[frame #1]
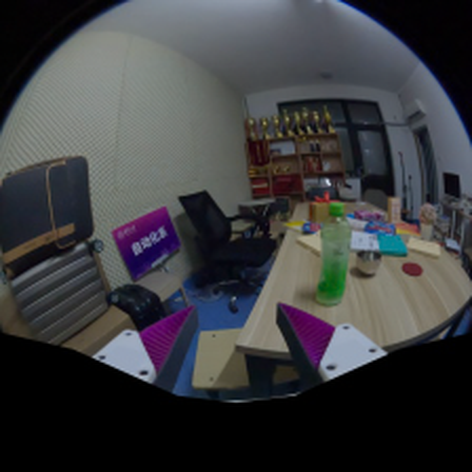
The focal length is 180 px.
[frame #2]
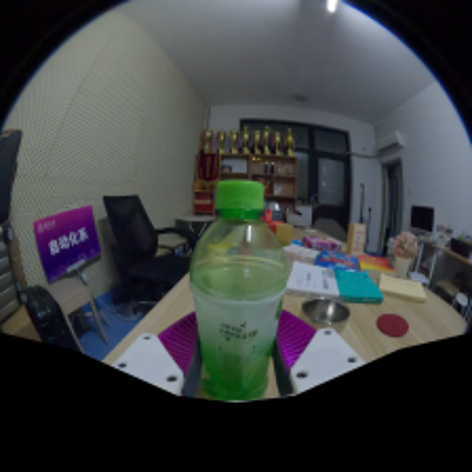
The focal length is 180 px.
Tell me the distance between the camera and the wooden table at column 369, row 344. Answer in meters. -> 0.20 m
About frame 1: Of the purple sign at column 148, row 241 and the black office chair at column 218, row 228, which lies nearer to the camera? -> the purple sign
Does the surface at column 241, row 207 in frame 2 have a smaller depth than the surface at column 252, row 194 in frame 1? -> yes
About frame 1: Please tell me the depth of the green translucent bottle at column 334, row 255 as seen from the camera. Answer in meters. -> 0.31 m
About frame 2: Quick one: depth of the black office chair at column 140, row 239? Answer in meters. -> 1.28 m
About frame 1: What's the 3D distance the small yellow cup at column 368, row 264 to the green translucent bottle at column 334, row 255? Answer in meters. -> 0.18 m
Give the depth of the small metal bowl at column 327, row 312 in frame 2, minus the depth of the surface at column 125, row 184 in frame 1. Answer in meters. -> -0.86 m
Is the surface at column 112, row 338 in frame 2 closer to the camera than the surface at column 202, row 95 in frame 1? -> yes
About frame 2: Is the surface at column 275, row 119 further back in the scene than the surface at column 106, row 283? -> yes
